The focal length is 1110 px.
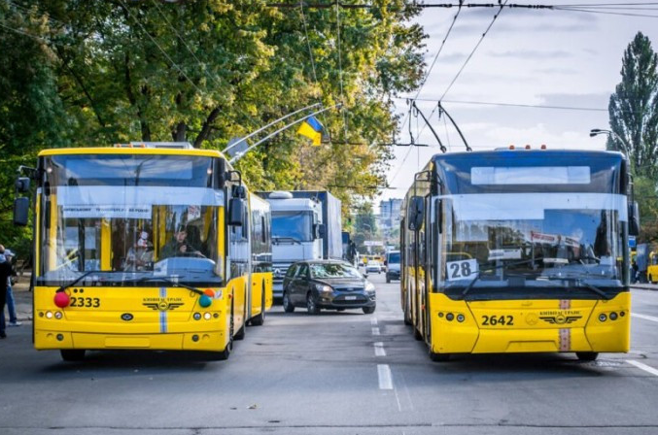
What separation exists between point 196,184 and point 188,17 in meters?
17.9

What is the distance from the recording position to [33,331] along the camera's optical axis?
1397 centimetres

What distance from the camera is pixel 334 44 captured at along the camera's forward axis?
35.8 metres

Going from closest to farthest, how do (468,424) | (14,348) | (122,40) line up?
(468,424) → (14,348) → (122,40)

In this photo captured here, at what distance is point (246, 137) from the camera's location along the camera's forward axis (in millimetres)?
33529

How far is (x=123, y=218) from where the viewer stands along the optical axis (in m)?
14.1

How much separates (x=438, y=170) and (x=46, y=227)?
16.4 feet

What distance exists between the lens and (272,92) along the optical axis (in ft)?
118

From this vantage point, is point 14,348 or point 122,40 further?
point 122,40

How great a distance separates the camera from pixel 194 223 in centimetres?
1425

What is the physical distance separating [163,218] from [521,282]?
4577 mm

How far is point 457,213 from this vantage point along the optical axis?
13570 millimetres

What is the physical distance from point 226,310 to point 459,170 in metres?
3.56

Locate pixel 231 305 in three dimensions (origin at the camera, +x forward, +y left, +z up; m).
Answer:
(15.53, 1.36, -1.23)

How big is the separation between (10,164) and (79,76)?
11.4ft

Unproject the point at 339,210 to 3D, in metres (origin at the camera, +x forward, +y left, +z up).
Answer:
(45.31, -0.44, 0.30)

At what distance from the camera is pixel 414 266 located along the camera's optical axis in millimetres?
18438

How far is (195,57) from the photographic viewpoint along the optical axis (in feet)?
104

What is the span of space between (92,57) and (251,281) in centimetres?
1535

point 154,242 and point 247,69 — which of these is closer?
point 154,242

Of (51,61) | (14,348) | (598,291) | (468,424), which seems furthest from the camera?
(51,61)

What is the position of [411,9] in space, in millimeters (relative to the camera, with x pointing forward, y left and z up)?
(31163, -2320, 5855)
